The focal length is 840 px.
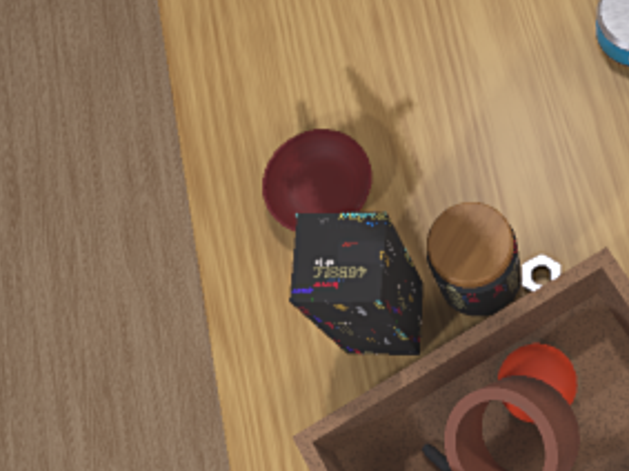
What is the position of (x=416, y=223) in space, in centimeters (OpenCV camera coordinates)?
(9.6, -1.2, 79.8)

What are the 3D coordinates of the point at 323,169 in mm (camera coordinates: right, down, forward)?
(10, -63, 840)

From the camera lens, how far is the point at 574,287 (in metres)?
0.672

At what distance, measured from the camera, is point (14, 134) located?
6.563 ft

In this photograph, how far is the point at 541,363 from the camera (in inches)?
25.70

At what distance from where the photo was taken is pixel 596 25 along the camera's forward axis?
79.4 cm

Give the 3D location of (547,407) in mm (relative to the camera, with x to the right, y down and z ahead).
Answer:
(173, 127, 602)

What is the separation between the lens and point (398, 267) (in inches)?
26.07

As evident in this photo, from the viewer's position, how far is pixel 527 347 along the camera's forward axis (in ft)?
2.206

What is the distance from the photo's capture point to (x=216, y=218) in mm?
858

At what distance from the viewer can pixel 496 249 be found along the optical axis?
2.181 ft

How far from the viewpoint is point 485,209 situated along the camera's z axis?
2.229 ft
